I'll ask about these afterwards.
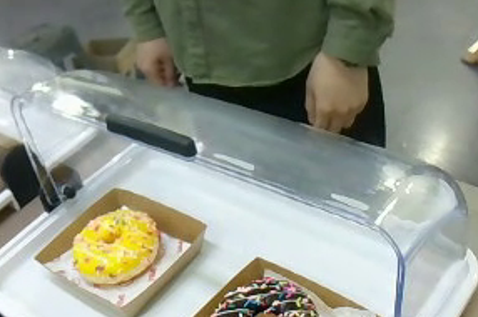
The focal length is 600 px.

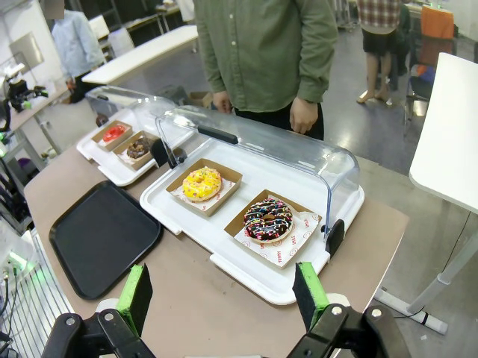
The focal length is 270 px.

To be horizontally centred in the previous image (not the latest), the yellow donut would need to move right.
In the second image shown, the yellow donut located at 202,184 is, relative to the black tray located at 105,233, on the right.
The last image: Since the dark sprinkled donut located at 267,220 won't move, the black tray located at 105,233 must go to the right in the image to meet it.
